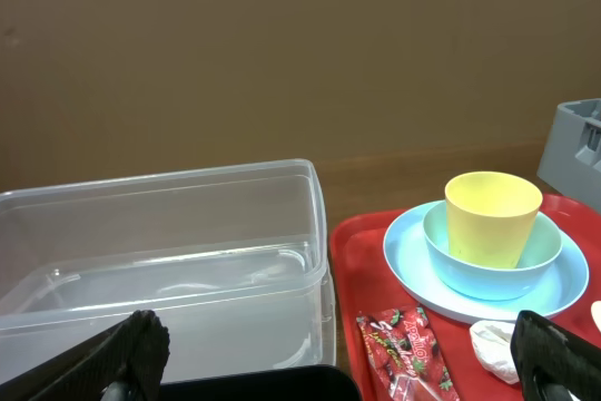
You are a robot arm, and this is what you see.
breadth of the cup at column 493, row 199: 69 mm
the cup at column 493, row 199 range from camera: 324 mm
